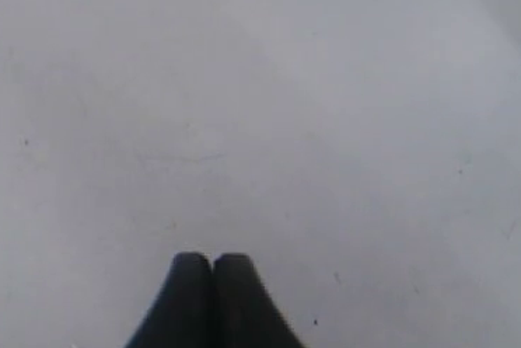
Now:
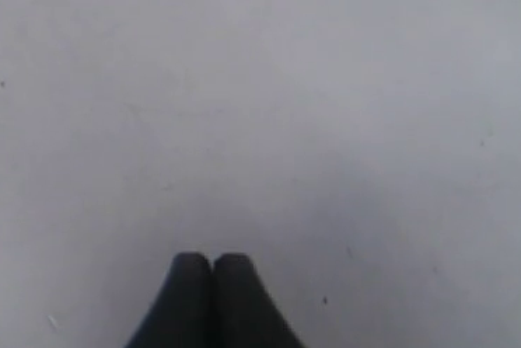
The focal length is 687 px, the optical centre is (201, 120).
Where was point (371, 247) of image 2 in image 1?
[358, 272]
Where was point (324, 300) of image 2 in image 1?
[315, 322]
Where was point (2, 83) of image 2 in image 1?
[25, 141]
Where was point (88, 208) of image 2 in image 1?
[103, 248]
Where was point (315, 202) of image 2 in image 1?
[306, 234]
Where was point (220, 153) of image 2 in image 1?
[219, 193]
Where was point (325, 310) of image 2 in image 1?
[316, 331]
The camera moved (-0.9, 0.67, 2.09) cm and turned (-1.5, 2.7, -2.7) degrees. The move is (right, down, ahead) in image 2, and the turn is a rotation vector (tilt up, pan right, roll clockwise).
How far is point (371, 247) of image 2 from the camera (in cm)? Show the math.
Match in image 1: (358, 272)
Lens distortion: small
Corrected for the turn = (358, 272) rotated by (1.5, -2.7, 2.7) degrees = (317, 258)
Disparity in x = 317 - 371 = -54 px
Pixels from centre = 317 - 201 = 116 px
Depth = (focal length * move right - pixels from centre * move ahead) / disparity = (687 * (-0.9) - 116 * 2.09) / (-54) = (-618.3 - 242.44) / (-54) = -860.74 / (-54) = 15.9 cm
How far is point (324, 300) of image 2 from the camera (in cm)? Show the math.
Match in image 1: (315, 322)
Lens distortion: small
Corrected for the turn = (315, 322) rotated by (1.5, -2.7, 2.7) degrees = (272, 306)
Disparity in x = 272 - 324 = -52 px
Pixels from centre = 272 - 201 = 71 px
Depth = (focal length * move right - pixels from centre * move ahead) / disparity = (687 * (-0.9) - 71 * 2.09) / (-52) = (-618.3 - 148.39) / (-52) = -766.69 / (-52) = 14.7 cm
